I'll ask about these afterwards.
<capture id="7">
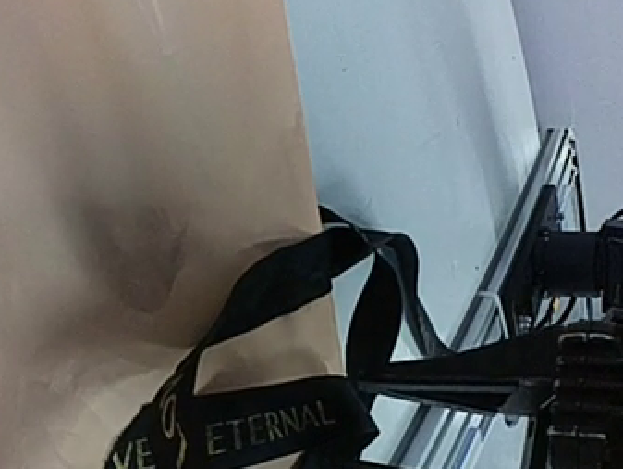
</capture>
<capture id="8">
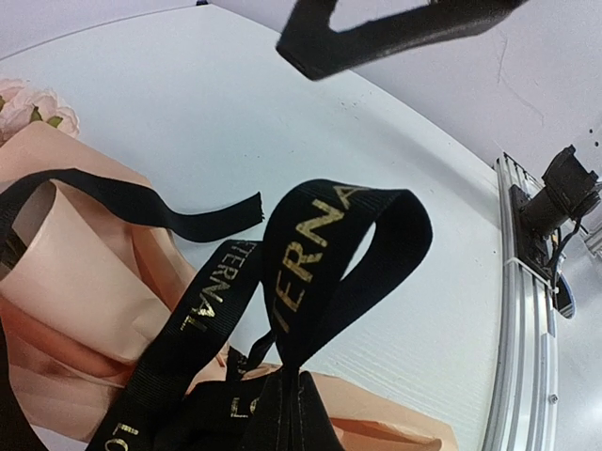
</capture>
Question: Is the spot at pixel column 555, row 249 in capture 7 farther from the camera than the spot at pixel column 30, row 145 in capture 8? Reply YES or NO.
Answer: YES.

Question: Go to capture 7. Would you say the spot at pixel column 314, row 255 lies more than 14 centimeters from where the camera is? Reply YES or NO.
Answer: YES.

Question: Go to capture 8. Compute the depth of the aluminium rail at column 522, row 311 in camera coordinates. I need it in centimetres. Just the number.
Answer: 29.1

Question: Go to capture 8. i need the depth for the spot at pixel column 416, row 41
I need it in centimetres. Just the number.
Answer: 7.0

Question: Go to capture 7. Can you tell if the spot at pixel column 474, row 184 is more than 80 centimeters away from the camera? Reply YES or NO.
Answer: NO.

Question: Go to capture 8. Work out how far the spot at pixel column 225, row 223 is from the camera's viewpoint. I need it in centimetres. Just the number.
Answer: 24.7

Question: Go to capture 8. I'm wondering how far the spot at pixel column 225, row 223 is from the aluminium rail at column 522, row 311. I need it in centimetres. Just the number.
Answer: 33.4

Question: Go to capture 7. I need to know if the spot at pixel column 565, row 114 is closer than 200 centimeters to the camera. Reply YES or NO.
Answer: YES.

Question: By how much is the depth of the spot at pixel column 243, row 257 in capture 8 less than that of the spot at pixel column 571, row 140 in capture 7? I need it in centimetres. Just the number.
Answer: 54.2

